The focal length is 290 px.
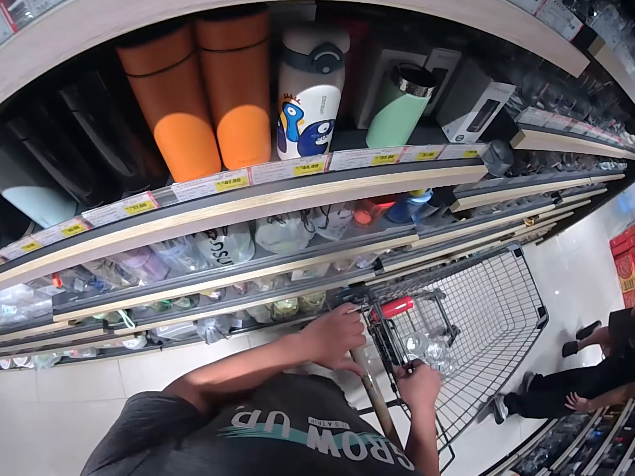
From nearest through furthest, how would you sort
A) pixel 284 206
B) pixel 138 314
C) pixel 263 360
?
pixel 284 206 < pixel 263 360 < pixel 138 314

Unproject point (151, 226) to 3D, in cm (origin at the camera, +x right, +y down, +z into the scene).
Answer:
(-20.3, -1.8, 30.9)

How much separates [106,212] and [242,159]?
0.601 feet

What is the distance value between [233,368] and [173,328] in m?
0.73

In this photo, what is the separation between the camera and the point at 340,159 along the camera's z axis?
1.143 ft

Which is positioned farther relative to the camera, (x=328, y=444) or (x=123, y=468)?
(x=328, y=444)

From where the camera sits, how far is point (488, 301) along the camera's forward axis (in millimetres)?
1107

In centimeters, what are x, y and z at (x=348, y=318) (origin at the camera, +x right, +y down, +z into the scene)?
(5.9, 15.1, 52.3)

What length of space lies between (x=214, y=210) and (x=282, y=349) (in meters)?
0.27

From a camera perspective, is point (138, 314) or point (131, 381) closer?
point (138, 314)

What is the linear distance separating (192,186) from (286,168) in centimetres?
11.3

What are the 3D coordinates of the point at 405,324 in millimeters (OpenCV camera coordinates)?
(356, 337, 1065)

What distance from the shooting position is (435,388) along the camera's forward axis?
471 millimetres

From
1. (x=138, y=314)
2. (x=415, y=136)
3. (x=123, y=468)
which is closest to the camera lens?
(x=123, y=468)

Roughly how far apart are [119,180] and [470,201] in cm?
61.8

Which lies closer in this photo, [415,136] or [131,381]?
[415,136]

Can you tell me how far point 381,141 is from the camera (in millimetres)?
373

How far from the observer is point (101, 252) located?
0.31 metres

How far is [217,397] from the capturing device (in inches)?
13.40

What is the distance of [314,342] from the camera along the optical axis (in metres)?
0.47

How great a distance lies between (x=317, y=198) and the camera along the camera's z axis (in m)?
0.36

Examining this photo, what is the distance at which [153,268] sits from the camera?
1.691ft

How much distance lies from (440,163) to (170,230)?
403 mm
